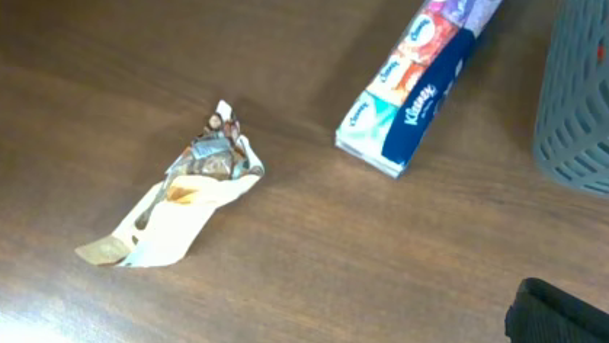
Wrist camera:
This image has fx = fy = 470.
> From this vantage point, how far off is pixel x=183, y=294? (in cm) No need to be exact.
49 cm.
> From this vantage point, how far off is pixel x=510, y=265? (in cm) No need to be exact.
47 cm.
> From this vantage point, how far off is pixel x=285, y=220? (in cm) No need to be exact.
50 cm.
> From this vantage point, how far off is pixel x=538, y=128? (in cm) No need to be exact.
47 cm.
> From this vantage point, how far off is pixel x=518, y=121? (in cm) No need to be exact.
51 cm.
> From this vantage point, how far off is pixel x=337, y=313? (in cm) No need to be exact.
47 cm.
